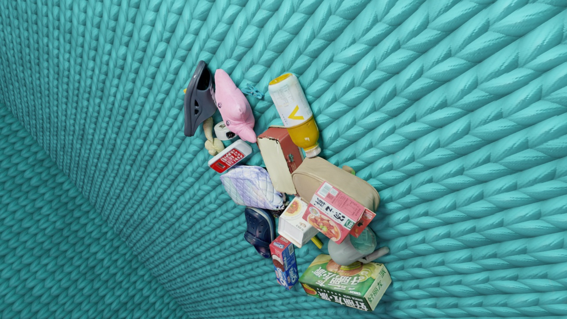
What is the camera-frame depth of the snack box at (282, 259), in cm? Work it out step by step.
Edge pixels: (278, 235), (290, 288)
Physical span across the line of sight ≈ 18.0 cm
Span in the image = √((290 − 278)² + (288 − 235)²) = 54 px
Focal length ≈ 410 px
Depth = focal length × physical span / span in the image = 410 × 18.0 / 54 = 136.7 cm
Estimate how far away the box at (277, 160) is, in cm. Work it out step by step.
Edge pixels: (270, 126), (296, 195)
Physical span across the line of sight ≈ 18.4 cm
Span in the image = √((296 − 270)² + (195 − 126)²) = 74 px
Depth = focal length × physical span / span in the image = 410 × 18.4 / 74 = 101.9 cm
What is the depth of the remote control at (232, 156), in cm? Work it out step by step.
Edge pixels: (212, 168), (248, 144)
Physical span across the line of sight ≈ 12.2 cm
Span in the image = √((248 − 212)² + (168 − 144)²) = 43 px
Depth = focal length × physical span / span in the image = 410 × 12.2 / 43 = 116.3 cm
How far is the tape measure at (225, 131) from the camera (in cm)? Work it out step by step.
Edge pixels: (215, 124), (231, 139)
Physical span across the line of sight ≈ 5.8 cm
Span in the image = √((231 − 215)² + (139 − 124)²) = 22 px
Depth = focal length × physical span / span in the image = 410 × 5.8 / 22 = 108.1 cm
